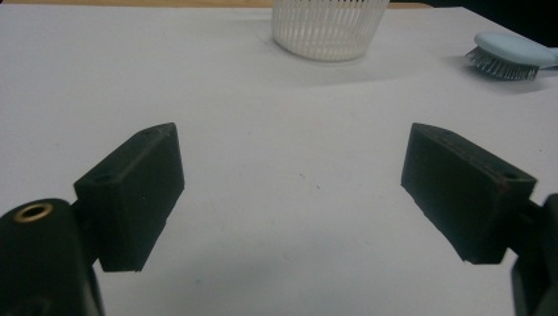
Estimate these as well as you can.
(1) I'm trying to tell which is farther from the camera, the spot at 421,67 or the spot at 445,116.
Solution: spot at 421,67
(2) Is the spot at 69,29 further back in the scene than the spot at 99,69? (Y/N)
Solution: Y
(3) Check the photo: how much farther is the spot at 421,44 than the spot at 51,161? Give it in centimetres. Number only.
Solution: 26.3
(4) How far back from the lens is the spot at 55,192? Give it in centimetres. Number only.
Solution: 15.7
